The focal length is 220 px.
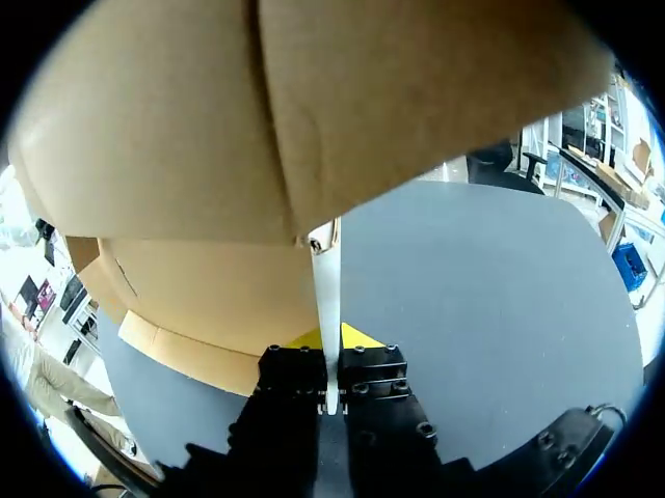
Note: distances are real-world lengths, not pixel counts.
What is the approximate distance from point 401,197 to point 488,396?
14.93 inches

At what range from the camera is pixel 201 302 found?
13.0 cm

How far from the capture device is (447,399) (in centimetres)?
13.0

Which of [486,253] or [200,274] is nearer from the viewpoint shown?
[200,274]

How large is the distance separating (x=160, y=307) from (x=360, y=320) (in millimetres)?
204

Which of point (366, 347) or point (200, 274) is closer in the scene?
point (366, 347)

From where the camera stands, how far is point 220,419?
0.471ft

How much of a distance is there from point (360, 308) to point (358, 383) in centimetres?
16.7

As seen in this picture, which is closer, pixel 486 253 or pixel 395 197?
pixel 486 253

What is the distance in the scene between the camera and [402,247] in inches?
11.74

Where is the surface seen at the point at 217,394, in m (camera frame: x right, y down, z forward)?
(-0.123, 0.152, 0.167)

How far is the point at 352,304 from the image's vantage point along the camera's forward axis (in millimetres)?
238

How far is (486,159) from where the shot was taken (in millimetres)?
1112

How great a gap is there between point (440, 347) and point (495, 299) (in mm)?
89

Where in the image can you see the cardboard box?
(208, 157)

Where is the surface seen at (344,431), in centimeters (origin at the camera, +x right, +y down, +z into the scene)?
(0.8, 14.5, 13.0)

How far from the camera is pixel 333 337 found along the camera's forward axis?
0.256ft

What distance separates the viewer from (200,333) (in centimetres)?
16.3
